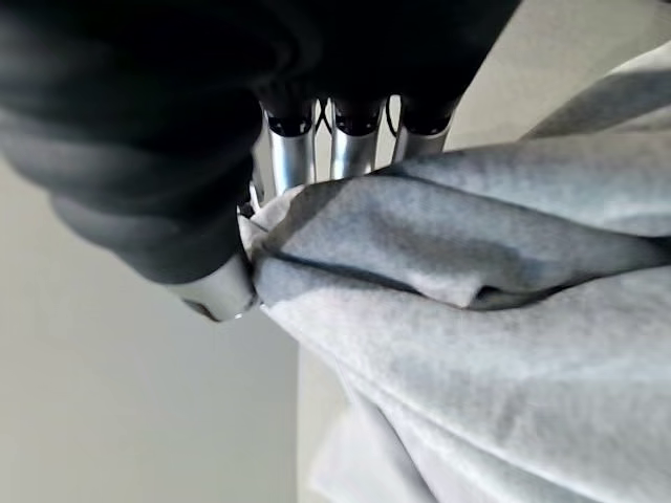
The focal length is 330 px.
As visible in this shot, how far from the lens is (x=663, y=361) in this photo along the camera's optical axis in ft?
0.242

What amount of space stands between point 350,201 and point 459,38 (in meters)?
0.037

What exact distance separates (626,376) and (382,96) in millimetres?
88

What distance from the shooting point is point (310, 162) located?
0.136 meters

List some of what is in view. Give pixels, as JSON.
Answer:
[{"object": "cloth", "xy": [472, 304]}]

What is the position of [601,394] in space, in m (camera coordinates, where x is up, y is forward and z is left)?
(-0.030, 0.079, -0.067)

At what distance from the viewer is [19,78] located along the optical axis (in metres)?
0.038

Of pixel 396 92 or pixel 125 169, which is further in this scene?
pixel 396 92

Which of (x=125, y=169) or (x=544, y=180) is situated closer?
(x=125, y=169)

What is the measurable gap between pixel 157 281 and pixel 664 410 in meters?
0.122

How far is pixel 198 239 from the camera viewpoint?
0.231 feet

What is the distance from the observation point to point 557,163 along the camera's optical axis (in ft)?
0.252

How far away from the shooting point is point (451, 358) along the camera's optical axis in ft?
0.257

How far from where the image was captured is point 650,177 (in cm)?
7.2

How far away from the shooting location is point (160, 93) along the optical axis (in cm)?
4.5

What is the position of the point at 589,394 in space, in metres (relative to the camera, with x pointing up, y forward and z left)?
(-0.031, 0.080, -0.065)
